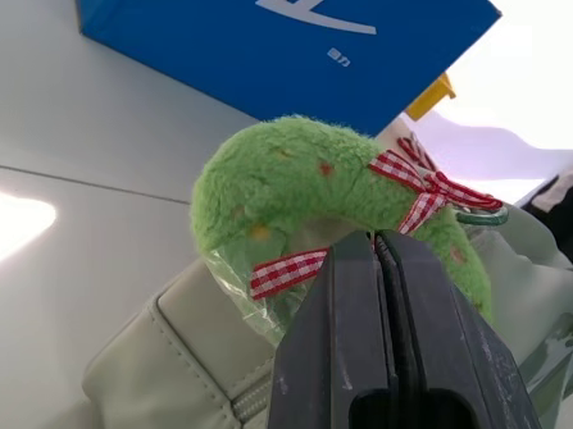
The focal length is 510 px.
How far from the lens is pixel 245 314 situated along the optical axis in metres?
0.115

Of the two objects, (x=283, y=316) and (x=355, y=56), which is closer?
(x=283, y=316)

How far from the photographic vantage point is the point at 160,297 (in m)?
0.155

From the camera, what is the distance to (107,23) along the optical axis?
394mm

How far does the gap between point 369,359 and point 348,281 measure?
1.5cm

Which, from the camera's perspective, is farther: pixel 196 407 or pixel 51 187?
pixel 51 187

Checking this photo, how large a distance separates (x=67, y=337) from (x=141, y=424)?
0.263 feet

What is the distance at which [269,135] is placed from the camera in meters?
0.120

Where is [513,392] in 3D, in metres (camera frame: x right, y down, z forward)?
(0.028, 0.022, 0.060)

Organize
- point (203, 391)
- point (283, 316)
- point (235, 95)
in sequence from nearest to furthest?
point (283, 316) → point (203, 391) → point (235, 95)

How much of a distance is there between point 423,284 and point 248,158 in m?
0.057

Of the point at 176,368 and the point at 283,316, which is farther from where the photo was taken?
the point at 176,368

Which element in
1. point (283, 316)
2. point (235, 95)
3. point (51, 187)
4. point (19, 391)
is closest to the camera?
point (283, 316)

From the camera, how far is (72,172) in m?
0.289

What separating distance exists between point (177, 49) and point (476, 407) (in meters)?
0.416

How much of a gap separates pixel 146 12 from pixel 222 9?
58 millimetres

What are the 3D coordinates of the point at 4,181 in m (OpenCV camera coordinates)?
(-0.135, -0.016, 0.252)

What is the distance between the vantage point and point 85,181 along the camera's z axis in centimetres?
29.1

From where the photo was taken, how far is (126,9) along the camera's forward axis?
39.0 cm

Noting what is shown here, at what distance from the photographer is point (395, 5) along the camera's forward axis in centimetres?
45.1

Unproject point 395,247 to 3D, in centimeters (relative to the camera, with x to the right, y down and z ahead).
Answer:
(1.8, 0.5, 8.2)

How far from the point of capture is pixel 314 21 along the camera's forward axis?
439 millimetres

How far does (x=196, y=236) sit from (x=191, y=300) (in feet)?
0.123
